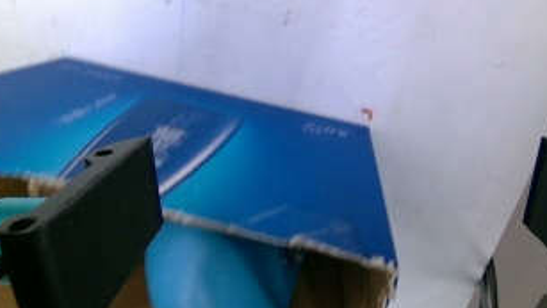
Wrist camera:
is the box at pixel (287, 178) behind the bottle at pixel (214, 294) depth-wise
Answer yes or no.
Yes.
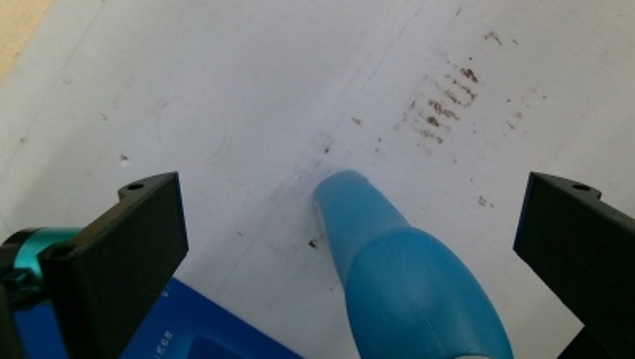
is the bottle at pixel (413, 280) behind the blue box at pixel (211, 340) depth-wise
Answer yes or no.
No.
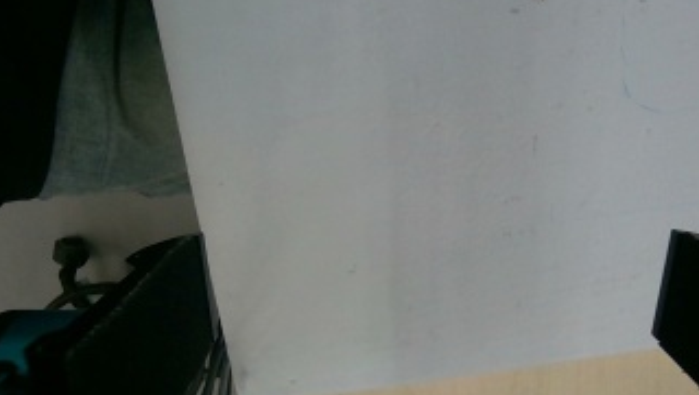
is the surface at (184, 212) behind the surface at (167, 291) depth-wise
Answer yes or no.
Yes.
